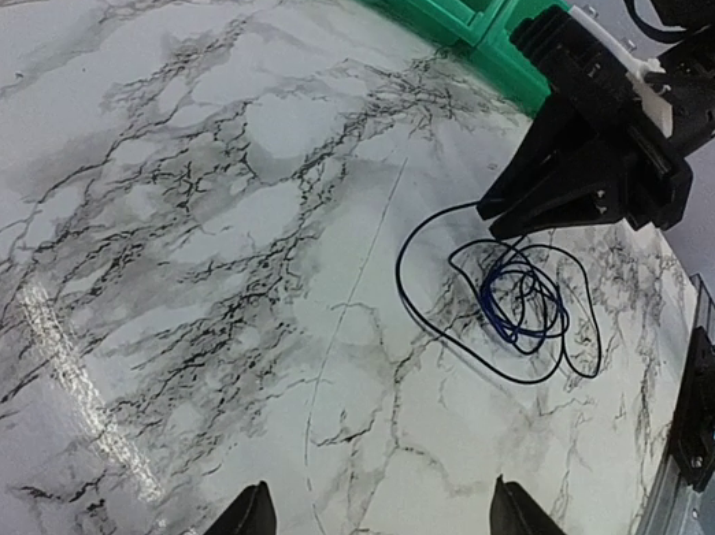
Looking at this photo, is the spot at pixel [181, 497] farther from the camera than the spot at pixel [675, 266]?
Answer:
no
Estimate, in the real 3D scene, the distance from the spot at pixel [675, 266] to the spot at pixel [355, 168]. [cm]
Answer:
42.9
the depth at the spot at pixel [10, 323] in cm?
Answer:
13.3
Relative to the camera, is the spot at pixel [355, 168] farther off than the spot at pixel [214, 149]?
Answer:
yes
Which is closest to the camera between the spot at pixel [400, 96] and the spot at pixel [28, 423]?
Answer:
spot at pixel [28, 423]
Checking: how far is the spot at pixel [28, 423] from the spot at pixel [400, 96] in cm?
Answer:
28.6
